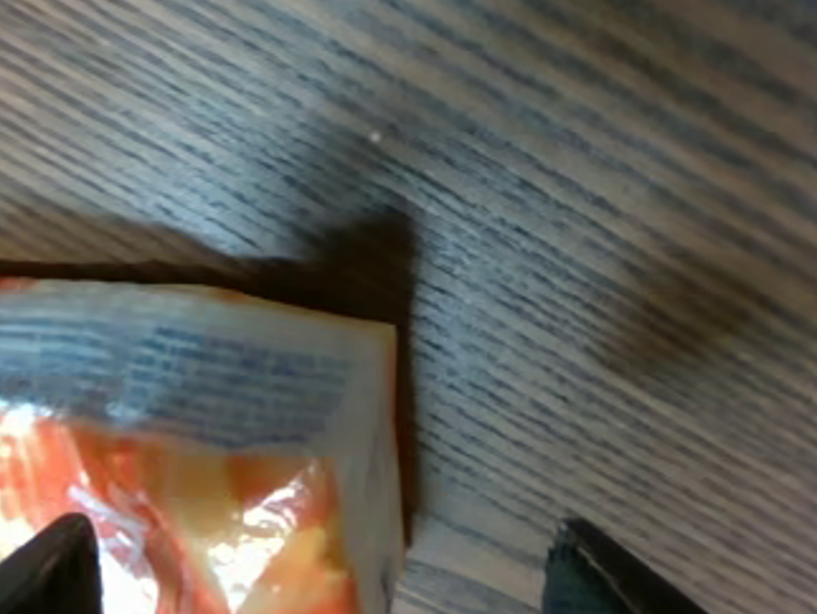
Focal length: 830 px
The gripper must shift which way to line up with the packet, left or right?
left
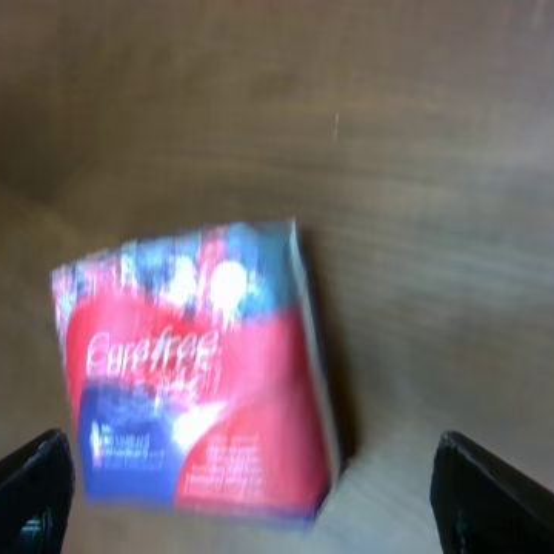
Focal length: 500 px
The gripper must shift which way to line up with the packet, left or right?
left
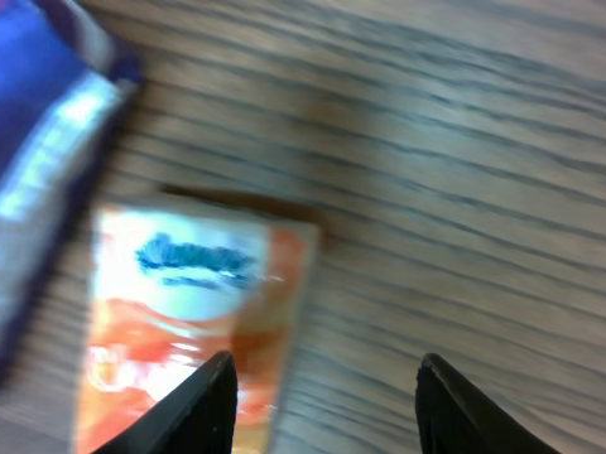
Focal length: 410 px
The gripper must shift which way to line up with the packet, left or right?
left
